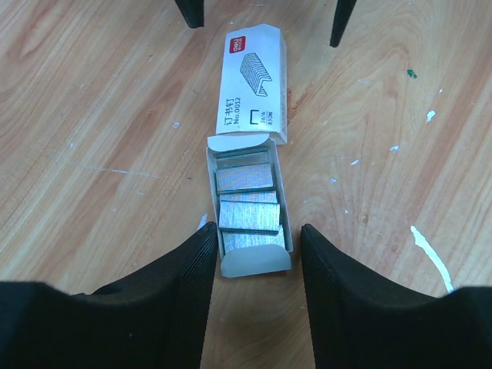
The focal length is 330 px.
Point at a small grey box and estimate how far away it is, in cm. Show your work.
Position in the image: (244, 217)
Edge pixels: (219, 215), (279, 219)
Span in the image = √((279 - 219)² + (219 - 215)²) = 60 px
True span ≈ 2.6 cm
Depth = focal length · true span / span in the image = 330 · 2.6 / 60 = 14.3 cm
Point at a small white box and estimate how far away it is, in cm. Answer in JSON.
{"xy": [253, 80], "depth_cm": 15.3}
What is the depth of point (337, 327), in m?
0.07
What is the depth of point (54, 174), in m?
0.17
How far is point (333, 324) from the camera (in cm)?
7.8
